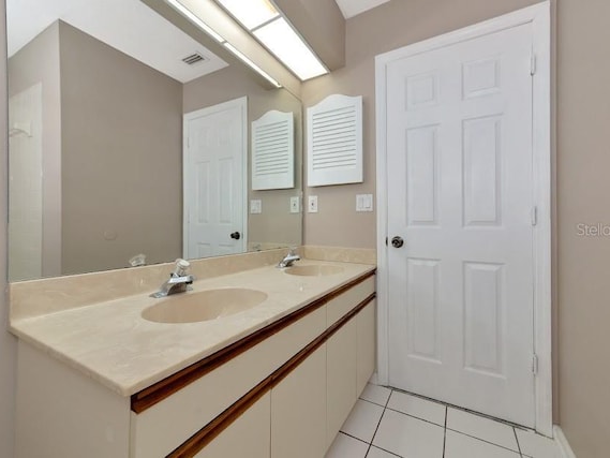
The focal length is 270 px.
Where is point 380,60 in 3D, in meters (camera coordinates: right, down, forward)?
(0.47, -1.05, 1.67)

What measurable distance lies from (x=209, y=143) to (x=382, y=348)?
154 cm

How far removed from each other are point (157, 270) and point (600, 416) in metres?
1.72

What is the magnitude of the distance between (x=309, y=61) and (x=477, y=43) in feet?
3.15

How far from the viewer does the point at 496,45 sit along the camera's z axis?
1371mm

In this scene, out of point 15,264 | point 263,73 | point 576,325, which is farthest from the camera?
point 263,73

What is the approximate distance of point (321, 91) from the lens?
6.23ft

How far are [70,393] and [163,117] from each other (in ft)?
3.26

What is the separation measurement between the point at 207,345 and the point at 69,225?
0.68 m

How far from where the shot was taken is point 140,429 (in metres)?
0.45

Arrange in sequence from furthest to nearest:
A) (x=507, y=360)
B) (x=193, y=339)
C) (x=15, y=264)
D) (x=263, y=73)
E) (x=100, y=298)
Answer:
(x=263, y=73)
(x=507, y=360)
(x=100, y=298)
(x=15, y=264)
(x=193, y=339)

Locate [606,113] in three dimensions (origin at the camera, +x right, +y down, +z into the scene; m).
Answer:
(1.05, -0.40, 0.93)

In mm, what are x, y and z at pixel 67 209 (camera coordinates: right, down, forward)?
(-757, -61, 847)

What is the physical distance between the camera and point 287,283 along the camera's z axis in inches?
45.6

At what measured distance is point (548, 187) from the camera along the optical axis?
4.13 feet

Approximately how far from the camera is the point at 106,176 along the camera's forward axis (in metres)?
0.94

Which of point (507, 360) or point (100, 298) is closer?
point (100, 298)

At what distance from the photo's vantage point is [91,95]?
0.89 meters

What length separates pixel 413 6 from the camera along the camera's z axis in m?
1.59

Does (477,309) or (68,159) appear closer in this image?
(68,159)

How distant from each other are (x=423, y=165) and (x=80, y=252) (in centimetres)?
163

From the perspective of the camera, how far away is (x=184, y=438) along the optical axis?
523 millimetres

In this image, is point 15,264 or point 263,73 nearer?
point 15,264
